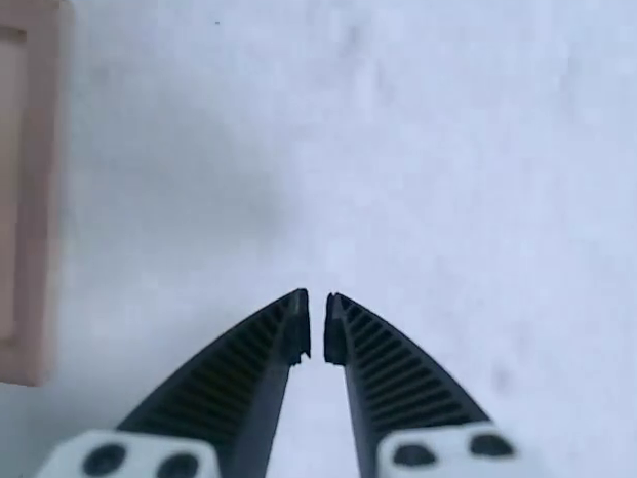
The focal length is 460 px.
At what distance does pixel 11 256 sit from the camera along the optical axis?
0.155 metres

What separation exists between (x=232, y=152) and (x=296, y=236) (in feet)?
0.111

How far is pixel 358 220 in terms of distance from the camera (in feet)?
0.499

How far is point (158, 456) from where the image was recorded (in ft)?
0.241

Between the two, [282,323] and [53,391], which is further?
[53,391]

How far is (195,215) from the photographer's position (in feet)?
0.499

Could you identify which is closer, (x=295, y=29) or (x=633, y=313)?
(x=295, y=29)

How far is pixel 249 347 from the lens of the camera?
0.346 ft

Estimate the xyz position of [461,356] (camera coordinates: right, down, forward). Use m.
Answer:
(0.051, 0.042, 0.164)

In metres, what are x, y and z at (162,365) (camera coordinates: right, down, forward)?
(-0.055, 0.045, 0.166)

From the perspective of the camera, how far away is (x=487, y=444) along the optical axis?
0.250ft

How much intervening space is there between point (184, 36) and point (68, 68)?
0.036 m

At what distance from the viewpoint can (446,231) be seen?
0.153 m

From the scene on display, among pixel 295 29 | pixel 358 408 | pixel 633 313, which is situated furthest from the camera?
pixel 633 313

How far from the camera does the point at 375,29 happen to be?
5.42 inches

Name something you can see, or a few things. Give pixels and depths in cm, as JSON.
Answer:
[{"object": "tray", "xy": [36, 198], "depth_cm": 15.0}]

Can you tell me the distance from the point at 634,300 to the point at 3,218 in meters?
0.213

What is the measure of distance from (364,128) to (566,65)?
64mm
